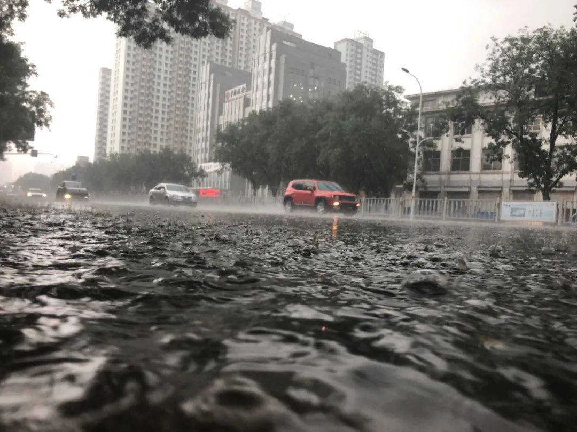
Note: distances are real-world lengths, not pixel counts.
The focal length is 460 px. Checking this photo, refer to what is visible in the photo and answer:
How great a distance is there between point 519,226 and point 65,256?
19.4 m

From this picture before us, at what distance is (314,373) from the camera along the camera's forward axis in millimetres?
1132

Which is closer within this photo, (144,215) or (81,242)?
(81,242)

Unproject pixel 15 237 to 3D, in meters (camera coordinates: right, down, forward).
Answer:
(-2.70, 0.21, 4.57)

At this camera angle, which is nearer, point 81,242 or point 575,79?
point 81,242

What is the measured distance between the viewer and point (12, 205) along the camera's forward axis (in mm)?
17031

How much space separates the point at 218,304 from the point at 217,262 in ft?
4.72

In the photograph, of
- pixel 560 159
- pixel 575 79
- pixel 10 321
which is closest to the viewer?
pixel 10 321

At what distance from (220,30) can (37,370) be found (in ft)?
42.9

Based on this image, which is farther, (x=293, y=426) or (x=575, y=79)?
(x=575, y=79)

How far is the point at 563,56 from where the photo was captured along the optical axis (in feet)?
81.3

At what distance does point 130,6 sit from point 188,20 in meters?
1.60

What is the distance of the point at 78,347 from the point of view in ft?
4.14

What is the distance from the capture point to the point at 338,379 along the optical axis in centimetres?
109

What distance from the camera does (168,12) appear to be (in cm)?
1249

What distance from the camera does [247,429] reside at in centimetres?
84

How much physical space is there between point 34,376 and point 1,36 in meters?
21.9

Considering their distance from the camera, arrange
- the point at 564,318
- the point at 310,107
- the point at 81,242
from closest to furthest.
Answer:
the point at 564,318 < the point at 81,242 < the point at 310,107

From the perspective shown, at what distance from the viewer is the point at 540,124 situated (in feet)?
133

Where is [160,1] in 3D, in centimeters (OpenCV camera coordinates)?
(-340, -569, 1227)

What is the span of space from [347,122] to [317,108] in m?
6.88

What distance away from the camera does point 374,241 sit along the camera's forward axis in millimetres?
6258

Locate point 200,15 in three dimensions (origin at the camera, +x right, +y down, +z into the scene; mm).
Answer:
(-2427, -5540, 12766)
